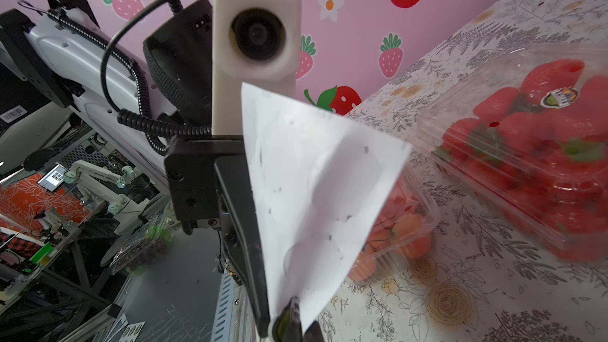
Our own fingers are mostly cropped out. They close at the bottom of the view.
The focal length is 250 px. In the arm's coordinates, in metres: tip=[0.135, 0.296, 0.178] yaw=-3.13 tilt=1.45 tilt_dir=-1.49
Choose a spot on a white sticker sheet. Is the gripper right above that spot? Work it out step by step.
White sticker sheet: pixel (315, 180)
Going straight down, the gripper lands at: (302, 338)
Offset right in the image ~ 0.035 m
Offset up in the image ~ 0.006 m
Image right, in the arm's axes = (cos(yaw), sin(yaw)) = (cos(-3.13), sin(-3.13)) = (-1.000, -0.012)
Image up, in the arm's axes = (-sin(yaw), cos(yaw)) = (0.012, -1.000)
Move = offset right * image right + offset up * image up = 0.035 * (-1.000, -0.012) + 0.006 * (0.012, -1.000) = (-0.035, -0.006) m
Target = tip + move = (0.135, 0.296) + (-0.035, -0.006) = (0.100, 0.290) m
Distance to move = sqrt((-0.035)**2 + (-0.006)**2) = 0.036 m
Lined up (within 0.02 m)? 0.036 >= 0.02, so no
